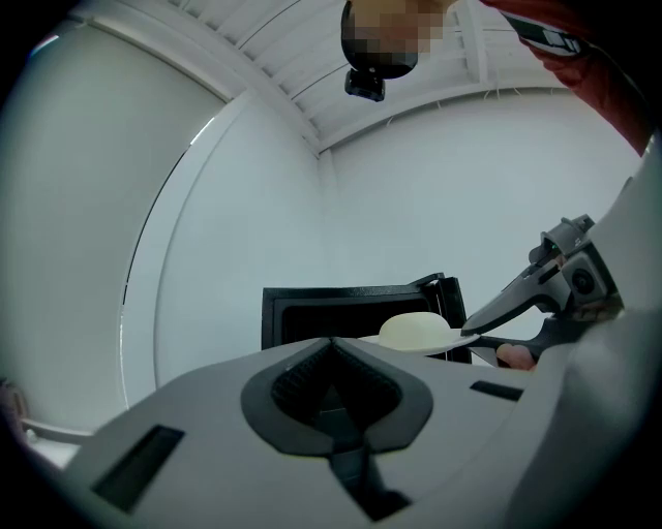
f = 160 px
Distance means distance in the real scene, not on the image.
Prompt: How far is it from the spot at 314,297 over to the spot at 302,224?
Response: About 758 millimetres

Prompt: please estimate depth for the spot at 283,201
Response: About 864 millimetres

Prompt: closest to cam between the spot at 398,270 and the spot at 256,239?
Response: The spot at 256,239

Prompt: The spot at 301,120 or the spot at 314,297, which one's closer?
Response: The spot at 314,297

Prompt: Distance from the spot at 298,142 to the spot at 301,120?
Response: About 356 millimetres

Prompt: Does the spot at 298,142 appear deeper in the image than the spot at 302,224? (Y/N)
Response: Y

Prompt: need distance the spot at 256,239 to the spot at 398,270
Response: About 886 millimetres

